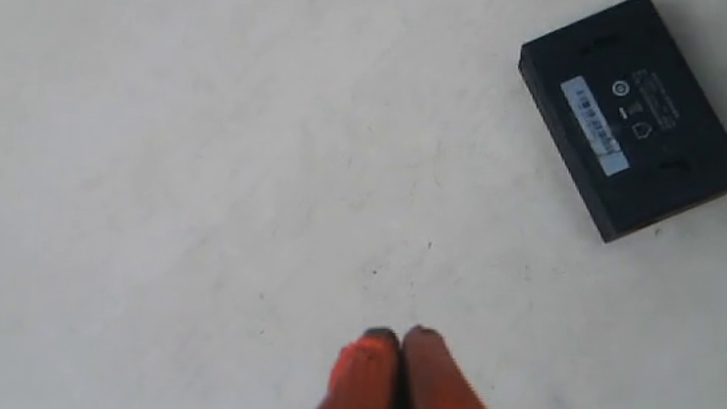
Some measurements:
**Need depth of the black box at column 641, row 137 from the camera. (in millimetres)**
I'd estimate 238 mm.

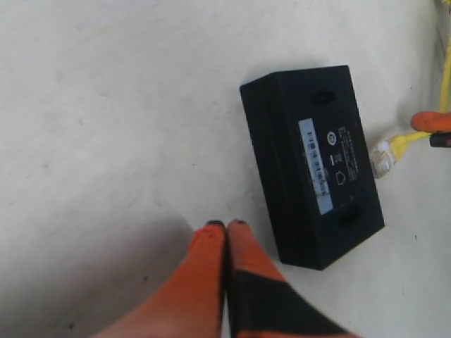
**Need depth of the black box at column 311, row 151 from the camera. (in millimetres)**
I'd estimate 141 mm.

